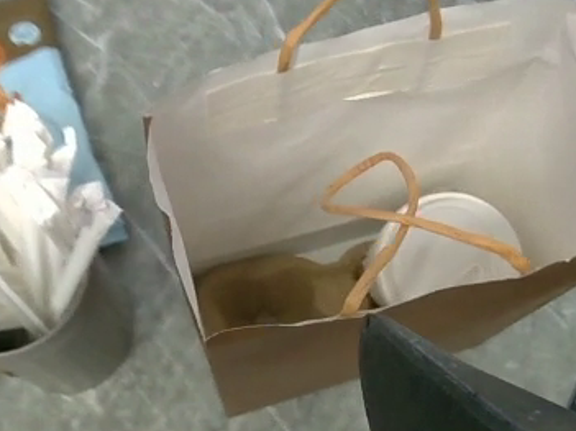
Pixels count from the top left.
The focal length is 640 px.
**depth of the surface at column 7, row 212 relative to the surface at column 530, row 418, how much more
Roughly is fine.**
24 cm

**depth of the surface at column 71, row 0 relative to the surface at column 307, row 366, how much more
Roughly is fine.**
27 cm

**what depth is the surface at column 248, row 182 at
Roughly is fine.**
40 cm

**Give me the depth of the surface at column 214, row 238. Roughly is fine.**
45 cm

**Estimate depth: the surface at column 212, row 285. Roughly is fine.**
49 cm

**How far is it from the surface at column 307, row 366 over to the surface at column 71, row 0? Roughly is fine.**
47 cm

